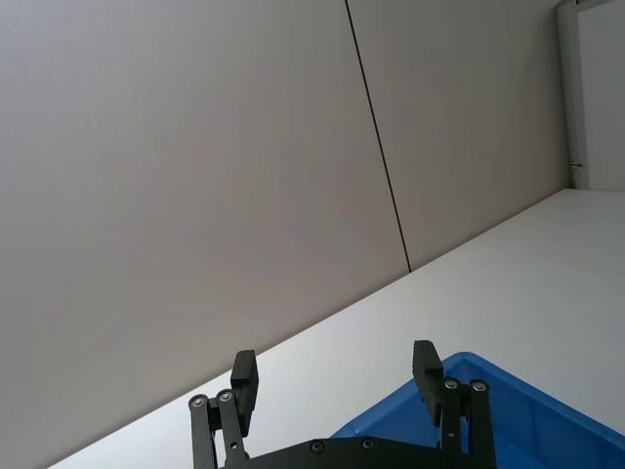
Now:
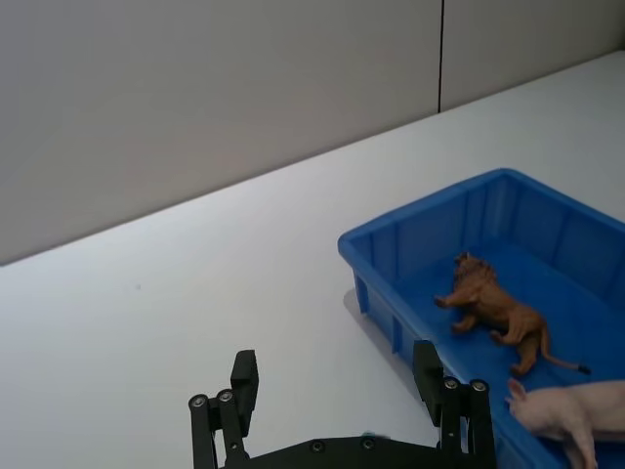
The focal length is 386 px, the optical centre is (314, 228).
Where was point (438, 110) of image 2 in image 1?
[409, 269]
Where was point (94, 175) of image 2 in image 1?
[70, 395]
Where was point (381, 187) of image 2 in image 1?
[358, 367]
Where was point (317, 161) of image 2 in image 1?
[296, 342]
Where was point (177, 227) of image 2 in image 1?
[153, 440]
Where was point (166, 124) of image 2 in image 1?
[143, 333]
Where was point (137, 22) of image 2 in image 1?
[113, 251]
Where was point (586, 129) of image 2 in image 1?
[550, 274]
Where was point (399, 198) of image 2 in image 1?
[377, 379]
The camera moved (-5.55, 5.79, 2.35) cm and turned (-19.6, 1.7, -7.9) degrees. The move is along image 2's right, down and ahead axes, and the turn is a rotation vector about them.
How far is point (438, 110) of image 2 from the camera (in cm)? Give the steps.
In image 1: (409, 269)
Lens distortion: small
With the camera's turn undone = (409, 269) rotated by (19.6, -1.7, 7.9) degrees = (401, 148)
Shift in y = 148 - 110 = 38 px
Pixels from centre = 148 - 228 = -80 px
Depth = (focal length * move down - pixels from centre * move ahead) / shift = (386 * 5.79 - (-80) * 2.35) / 38 = (2234.94 - (-188)) / 38 = 2422.94 / 38 = 63.8 cm
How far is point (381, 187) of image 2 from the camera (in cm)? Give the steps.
In image 1: (358, 367)
Lens distortion: small
With the camera's turn undone = (358, 367) rotated by (19.6, -1.7, 7.9) degrees = (335, 233)
Shift in x = 335 - 381 = -46 px
Pixels from centre = 335 - 314 = 21 px
Depth = (focal length * move right - pixels from centre * move ahead) / shift = (386 * (-5.55) - 21 * 2.35) / (-46) = (-2142.3 - 49.35) / (-46) = -2191.65 / (-46) = 47.6 cm
